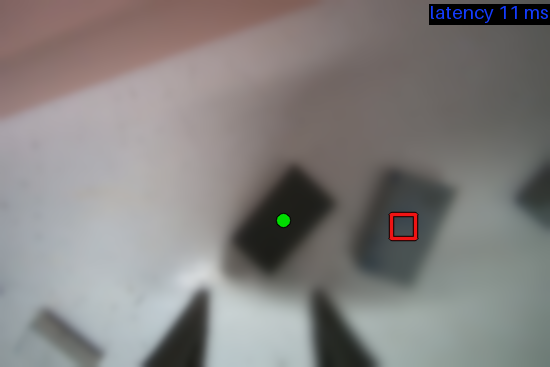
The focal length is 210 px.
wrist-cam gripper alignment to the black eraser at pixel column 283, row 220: 10 millimetres to the right, 30 millimetres up
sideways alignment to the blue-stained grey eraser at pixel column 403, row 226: 61 millimetres to the right
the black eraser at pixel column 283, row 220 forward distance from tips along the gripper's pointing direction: 17 millimetres
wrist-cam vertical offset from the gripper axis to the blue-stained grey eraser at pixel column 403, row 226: 32 millimetres up
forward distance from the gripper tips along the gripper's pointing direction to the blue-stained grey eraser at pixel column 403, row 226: 10 millimetres
